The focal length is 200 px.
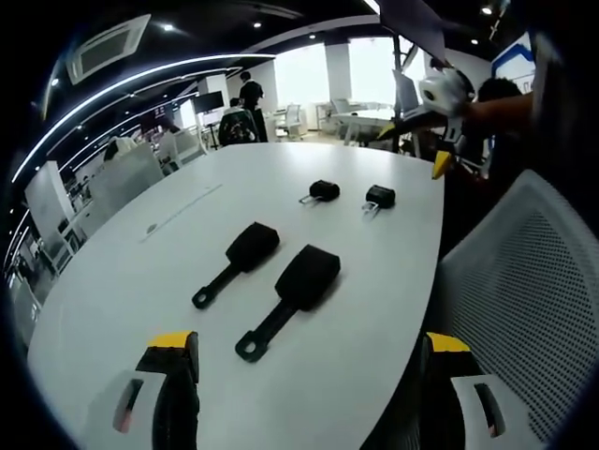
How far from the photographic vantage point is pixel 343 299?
0.219 m

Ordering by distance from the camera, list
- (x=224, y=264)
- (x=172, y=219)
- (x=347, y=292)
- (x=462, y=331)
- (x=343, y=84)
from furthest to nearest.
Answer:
(x=343, y=84) → (x=172, y=219) → (x=224, y=264) → (x=347, y=292) → (x=462, y=331)

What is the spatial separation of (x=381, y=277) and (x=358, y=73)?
170.88 inches

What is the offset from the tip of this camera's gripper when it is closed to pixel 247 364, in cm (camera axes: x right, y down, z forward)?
(-6.6, 7.0, 5.2)

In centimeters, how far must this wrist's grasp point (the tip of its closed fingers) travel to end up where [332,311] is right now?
9.8

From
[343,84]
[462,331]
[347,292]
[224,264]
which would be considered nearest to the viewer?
[462,331]

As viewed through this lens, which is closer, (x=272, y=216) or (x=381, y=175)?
(x=272, y=216)

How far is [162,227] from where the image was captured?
0.390 metres

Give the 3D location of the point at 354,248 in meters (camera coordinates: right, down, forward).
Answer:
(0.065, 0.015, 0.279)

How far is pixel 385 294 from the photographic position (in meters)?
0.216

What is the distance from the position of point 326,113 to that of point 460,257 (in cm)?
444.6

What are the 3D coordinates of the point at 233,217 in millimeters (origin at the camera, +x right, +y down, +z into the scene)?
(-149, -41, 374)

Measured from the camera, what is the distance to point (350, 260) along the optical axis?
26.3 cm

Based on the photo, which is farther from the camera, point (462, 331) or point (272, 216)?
point (272, 216)

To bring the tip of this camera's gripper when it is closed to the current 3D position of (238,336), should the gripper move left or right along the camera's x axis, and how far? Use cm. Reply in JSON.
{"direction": "left", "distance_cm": 8.2}

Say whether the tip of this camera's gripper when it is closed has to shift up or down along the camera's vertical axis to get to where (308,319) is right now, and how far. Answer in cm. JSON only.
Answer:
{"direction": "down", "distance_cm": 3.0}

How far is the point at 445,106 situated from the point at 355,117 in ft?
5.932

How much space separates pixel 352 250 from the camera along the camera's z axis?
0.908 ft

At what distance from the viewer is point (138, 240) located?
1.190 ft

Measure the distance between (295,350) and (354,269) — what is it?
12.5cm

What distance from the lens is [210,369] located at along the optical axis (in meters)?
0.160

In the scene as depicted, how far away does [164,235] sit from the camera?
0.360 metres

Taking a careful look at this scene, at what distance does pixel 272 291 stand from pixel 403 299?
15.9 centimetres

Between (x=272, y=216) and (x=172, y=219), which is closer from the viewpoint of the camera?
(x=272, y=216)

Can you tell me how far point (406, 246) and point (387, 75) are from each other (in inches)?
164.28

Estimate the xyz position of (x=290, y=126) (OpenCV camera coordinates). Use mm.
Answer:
(-366, -2287, 3588)

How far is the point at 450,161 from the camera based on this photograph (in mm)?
243
